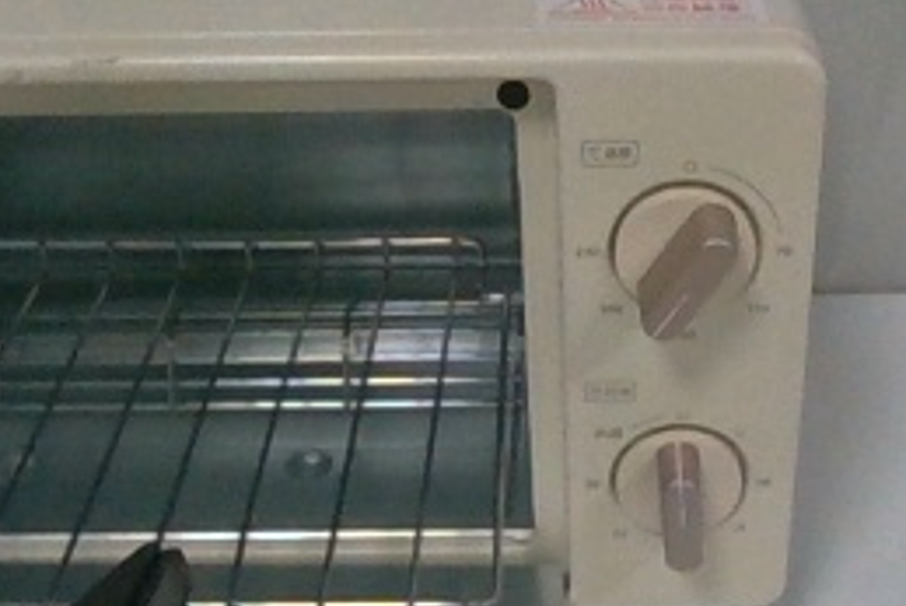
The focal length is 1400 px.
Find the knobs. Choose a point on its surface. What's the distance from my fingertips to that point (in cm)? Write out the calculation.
Where the fingertips would meet: at (692, 554), depth ≈ 10.0 cm
Knobs: at (676, 260), depth ≈ 33.3 cm
Ahead = object depth - fingertip depth = 33.3 - 10.0 = 23.3 cm
Right of the fingertips ≈ 1.5 cm
Down from the fingertips ≈ -1.8 cm
Distance = sqrt(ahead^2 + right^2 + down^2) = sqrt(23.3^2 + 1.5^2 + (-1.8)^2) = 23.4 cm
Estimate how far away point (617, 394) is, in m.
0.359
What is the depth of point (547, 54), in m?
0.314
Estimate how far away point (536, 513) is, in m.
0.383
